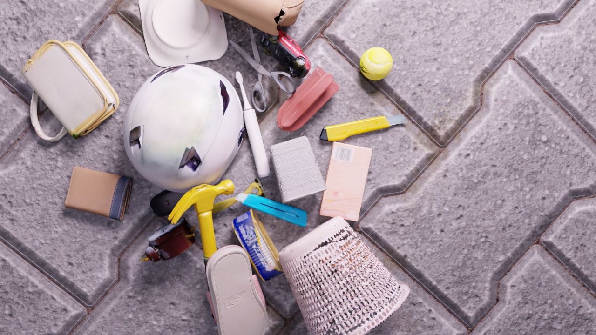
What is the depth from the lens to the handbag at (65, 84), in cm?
83.4
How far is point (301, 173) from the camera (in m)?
0.811
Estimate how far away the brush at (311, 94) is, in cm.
86.0
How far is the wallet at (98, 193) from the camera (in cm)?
86.1
